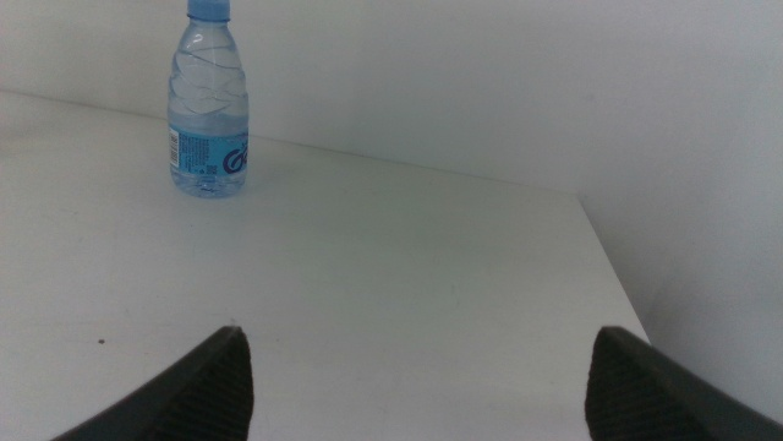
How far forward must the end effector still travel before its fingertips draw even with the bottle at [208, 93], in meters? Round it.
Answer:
around 0.36 meters
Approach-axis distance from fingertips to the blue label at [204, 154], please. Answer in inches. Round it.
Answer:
around 15 inches
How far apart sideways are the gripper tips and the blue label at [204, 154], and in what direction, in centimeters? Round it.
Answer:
left by 17 centimeters
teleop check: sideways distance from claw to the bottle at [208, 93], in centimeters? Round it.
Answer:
left by 16 centimeters
